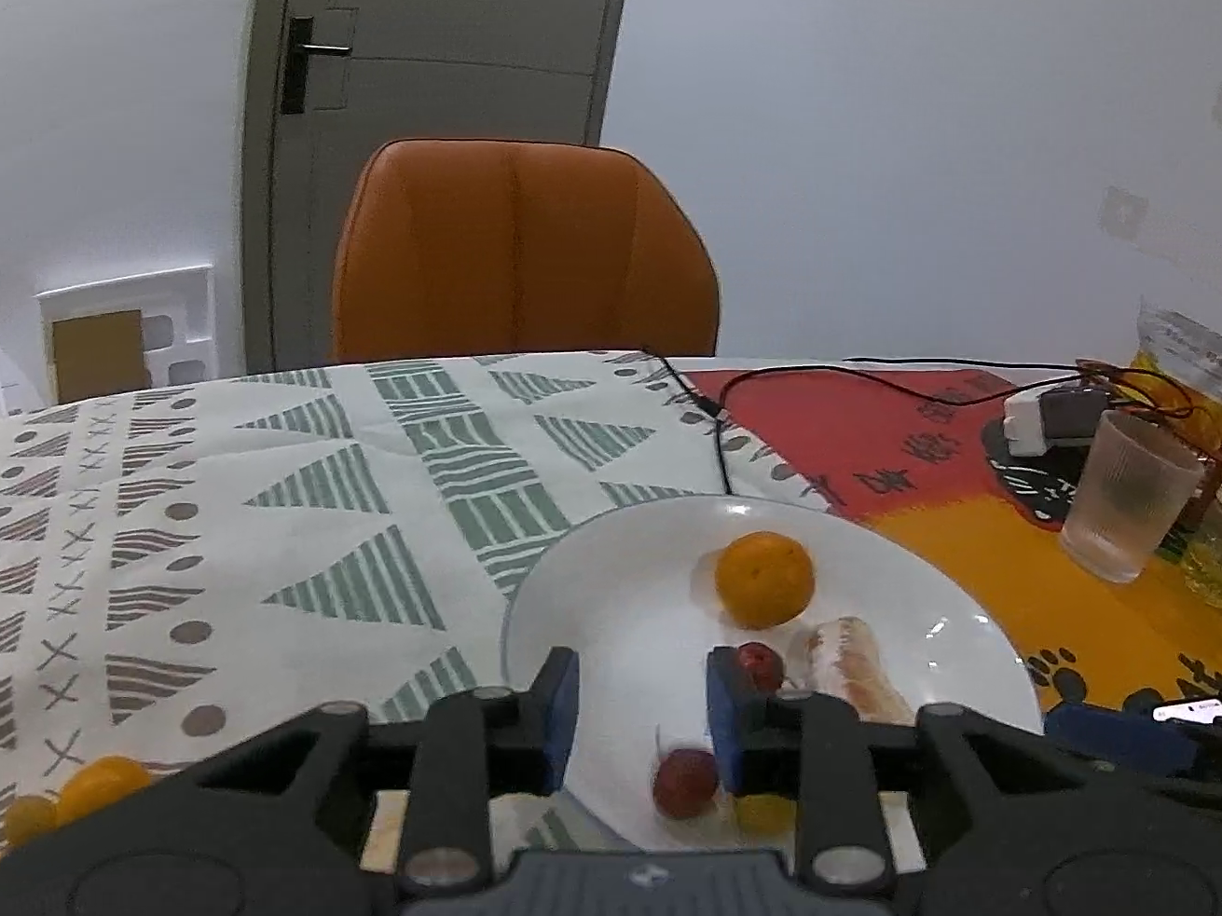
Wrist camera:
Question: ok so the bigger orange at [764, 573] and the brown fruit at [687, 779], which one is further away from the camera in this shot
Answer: the bigger orange

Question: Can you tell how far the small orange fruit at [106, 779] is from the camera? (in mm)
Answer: about 145mm

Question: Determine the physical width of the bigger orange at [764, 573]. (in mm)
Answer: about 42mm

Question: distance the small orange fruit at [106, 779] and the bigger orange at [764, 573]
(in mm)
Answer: about 257mm

